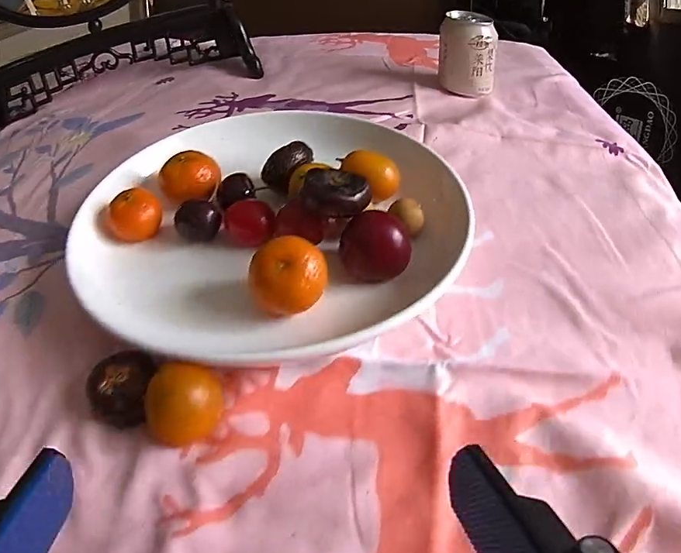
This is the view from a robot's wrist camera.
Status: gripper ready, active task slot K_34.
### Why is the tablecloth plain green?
The tablecloth isn't plain green; it is pink with printed patterns.

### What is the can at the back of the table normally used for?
A can like that is normally used to hold a drink.

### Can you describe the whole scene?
A table covered with a patterned cloth holds a large dish of mixed fruit, including orange citrus and dark red and purple pieces. Two more fruits sit on the cloth in front of the dish, and a pale can stands toward the back. The tips of a gripper show at the bottom of the view.

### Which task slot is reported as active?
The active task slot is K_34.

### Where along the depth axis is the white plate seen at (147,309), counting from the camera? Report lengths in mm. Return JSON.
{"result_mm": 258}

